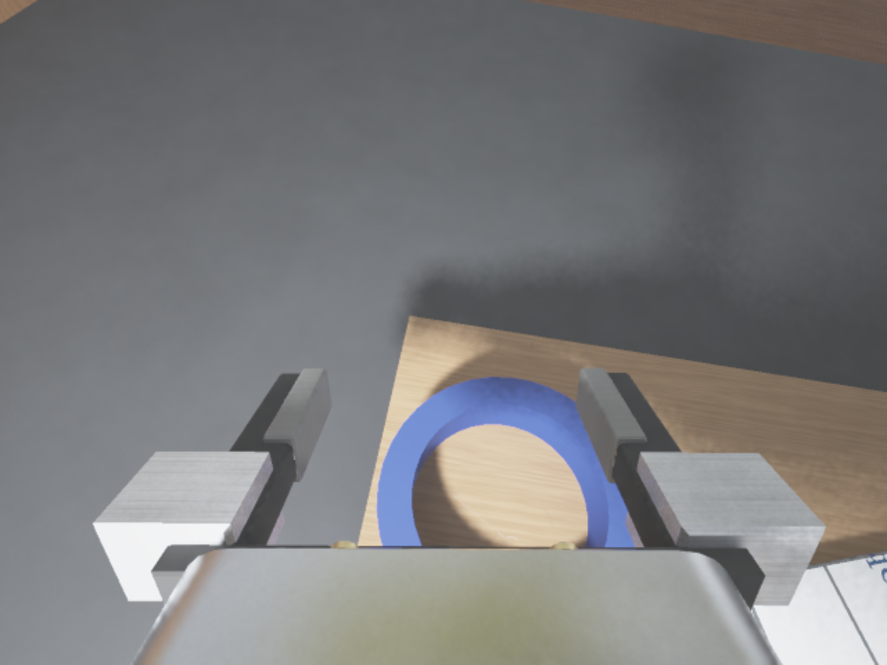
The distance separating the roll of tape at 496,409 from the fingertips is seven centimetres.
The distance separating the spot at 713,338 from the fingertips is nineteen centimetres.
The distance separating the spot at 416,420 from the fingertips is six centimetres.
The distance separating the spot at 266,324 from the fingertips is fourteen centimetres.
